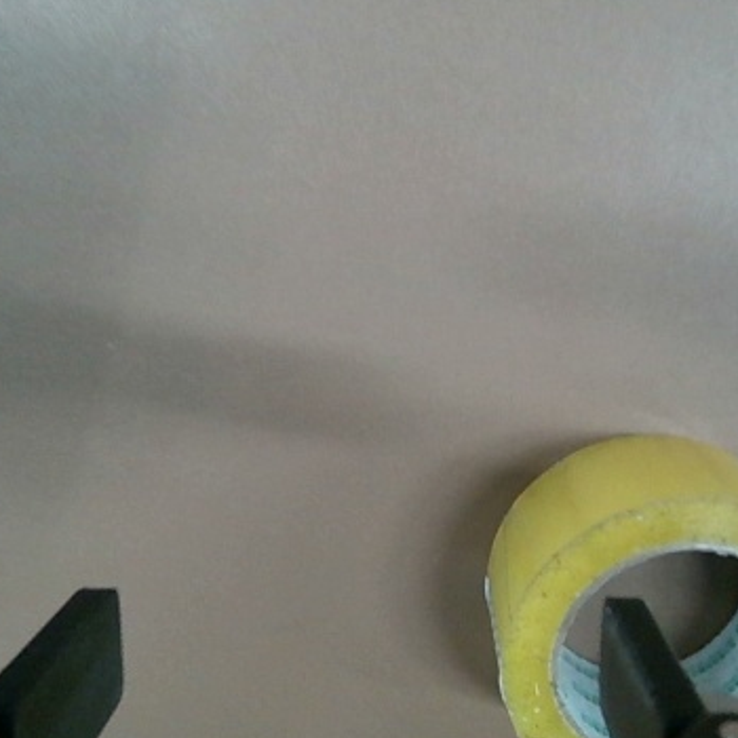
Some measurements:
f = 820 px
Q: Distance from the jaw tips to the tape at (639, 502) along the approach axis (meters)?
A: ~0.071 meters
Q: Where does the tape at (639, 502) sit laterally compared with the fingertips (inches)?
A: Right 3.0 inches
